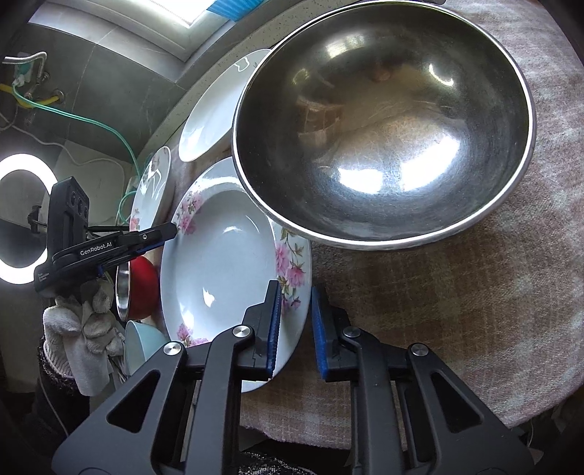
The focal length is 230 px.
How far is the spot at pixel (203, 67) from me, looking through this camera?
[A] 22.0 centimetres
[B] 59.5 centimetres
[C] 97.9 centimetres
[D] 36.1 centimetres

[D]

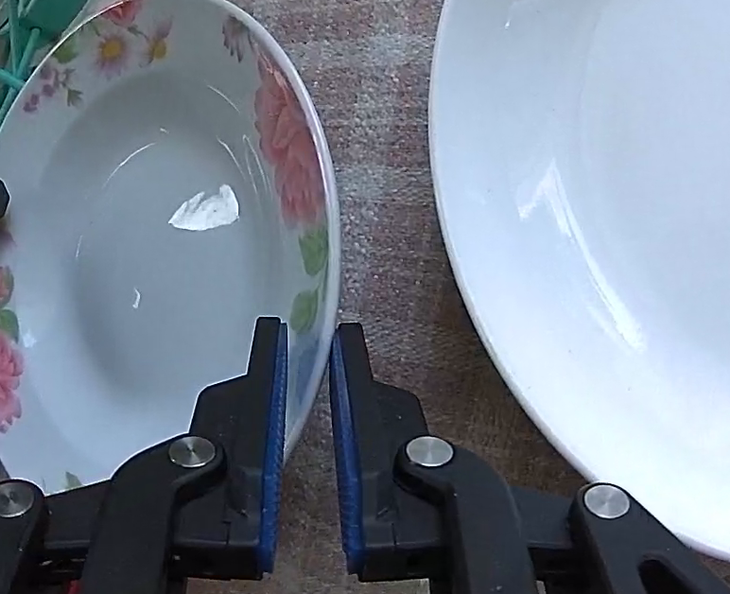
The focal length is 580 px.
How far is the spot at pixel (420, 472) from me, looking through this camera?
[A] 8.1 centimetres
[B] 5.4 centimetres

[A]

